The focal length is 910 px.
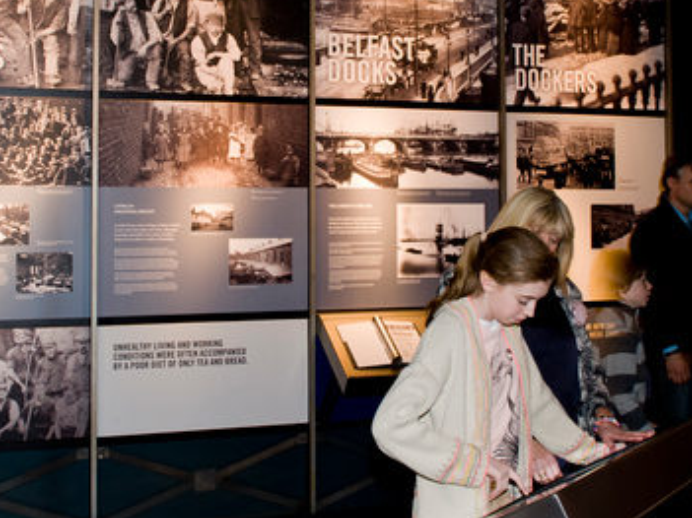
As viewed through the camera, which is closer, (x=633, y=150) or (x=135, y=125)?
(x=135, y=125)

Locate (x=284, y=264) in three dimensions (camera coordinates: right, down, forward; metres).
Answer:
(-0.33, 0.02, 4.83)

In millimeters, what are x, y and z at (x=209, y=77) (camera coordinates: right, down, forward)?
(-710, -948, 4647)

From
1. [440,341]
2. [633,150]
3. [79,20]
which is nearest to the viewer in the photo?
[440,341]

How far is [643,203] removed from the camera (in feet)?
18.2

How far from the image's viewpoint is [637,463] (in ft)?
5.61

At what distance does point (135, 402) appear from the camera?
462 centimetres

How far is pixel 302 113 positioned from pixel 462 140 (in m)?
0.96

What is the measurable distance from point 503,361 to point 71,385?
2.75 m

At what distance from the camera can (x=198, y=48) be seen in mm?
4616

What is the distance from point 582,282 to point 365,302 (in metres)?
1.38

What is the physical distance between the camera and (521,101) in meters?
5.25

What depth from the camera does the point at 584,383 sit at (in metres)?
3.05

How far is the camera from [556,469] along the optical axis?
2.23 m

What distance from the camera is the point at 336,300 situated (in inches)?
194

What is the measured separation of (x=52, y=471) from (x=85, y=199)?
4.41 ft

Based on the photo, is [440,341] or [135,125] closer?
[440,341]

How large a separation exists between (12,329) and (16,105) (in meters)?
1.09

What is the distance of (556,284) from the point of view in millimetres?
2954

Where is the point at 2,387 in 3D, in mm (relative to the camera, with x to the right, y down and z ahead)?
(-1654, 610, 4407)

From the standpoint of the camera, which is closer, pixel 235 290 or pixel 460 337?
pixel 460 337

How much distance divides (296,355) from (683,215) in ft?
6.93

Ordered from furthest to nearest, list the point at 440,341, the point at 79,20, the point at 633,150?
the point at 633,150 → the point at 79,20 → the point at 440,341
